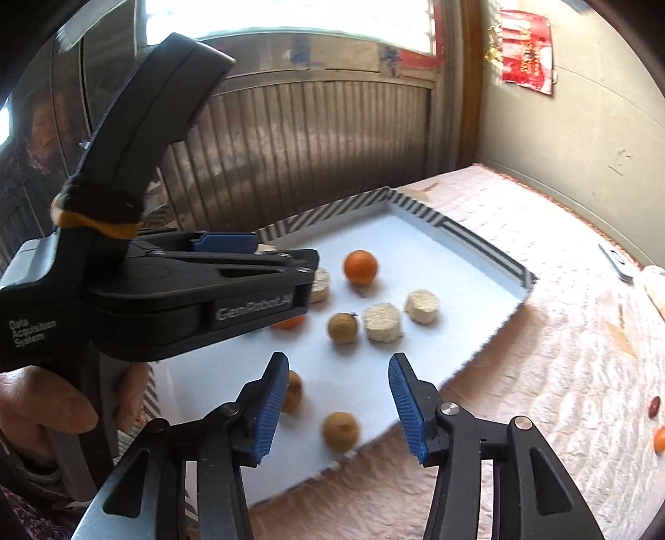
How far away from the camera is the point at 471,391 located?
160mm

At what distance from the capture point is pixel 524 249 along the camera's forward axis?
276mm

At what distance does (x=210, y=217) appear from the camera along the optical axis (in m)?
0.347

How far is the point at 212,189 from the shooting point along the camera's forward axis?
32.5 cm

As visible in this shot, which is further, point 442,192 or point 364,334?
point 442,192

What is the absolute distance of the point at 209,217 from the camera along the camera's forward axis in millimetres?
345

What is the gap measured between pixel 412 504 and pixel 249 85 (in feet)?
1.552

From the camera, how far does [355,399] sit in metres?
0.165

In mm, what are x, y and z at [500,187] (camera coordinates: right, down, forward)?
(359, -234, 433)

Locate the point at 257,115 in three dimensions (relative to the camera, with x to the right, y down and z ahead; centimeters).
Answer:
(-11.4, -26.7, 29.9)

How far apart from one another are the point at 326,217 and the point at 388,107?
1.184 ft

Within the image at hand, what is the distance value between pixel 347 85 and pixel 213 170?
0.934 feet

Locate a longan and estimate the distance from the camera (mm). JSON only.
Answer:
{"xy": [341, 432], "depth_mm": 133}

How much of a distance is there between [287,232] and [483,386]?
0.245m

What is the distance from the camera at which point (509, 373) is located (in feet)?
0.539

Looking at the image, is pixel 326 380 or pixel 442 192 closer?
pixel 326 380

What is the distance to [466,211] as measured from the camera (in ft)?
1.135

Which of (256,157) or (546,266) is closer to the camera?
(546,266)
